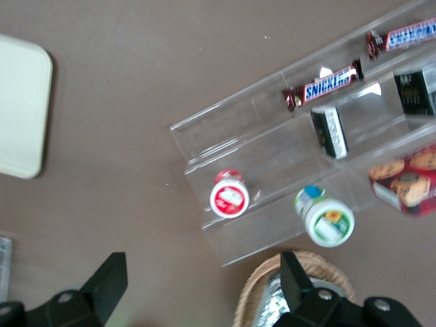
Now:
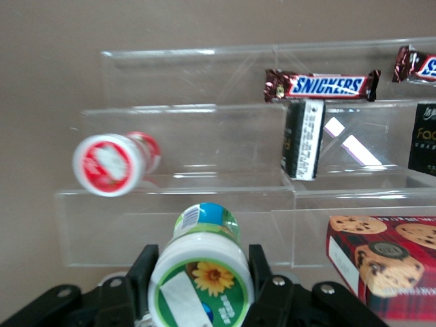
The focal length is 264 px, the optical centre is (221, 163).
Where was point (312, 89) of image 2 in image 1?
[318, 91]
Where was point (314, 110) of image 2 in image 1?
[331, 114]
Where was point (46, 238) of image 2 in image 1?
[178, 263]
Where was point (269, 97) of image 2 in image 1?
[291, 108]
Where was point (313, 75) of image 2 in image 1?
[315, 81]
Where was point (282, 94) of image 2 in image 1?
[299, 103]
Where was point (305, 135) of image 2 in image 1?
[332, 131]
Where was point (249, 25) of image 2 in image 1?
[255, 64]
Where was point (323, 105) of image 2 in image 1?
[335, 107]
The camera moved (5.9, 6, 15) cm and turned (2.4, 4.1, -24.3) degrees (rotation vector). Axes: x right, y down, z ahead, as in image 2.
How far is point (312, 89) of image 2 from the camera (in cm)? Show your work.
Same point in image 1: (318, 91)
Lens distortion: small
With the camera's turn undone = (318, 91) rotated by (-2.4, -4.1, 24.3) degrees = (315, 145)
Parallax in y = 145 − 89 = 56 px
Pixels from centre = 145 − 163 = -18 px
Depth = (focal length × move down − pixels from centre × move ahead) ÷ parallax = (264 × 6 − (-18) × 15) ÷ 56 = (1584 − (-270)) ÷ 56 = 1854 ÷ 56 = 33.1 cm
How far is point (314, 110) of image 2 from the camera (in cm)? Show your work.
Same point in image 1: (331, 114)
Lens distortion: small
With the camera's turn undone = (331, 114) rotated by (-2.4, -4.1, 24.3) degrees = (317, 170)
Parallax in y = 170 − 110 = 60 px
Pixels from centre = 170 − 163 = 7 px
Depth = (focal length × move down − pixels from centre × move ahead) ÷ parallax = (264 × 6 − 7 × 15) ÷ 60 = (1584 − 105) ÷ 60 = 1479 ÷ 60 = 24.6 cm
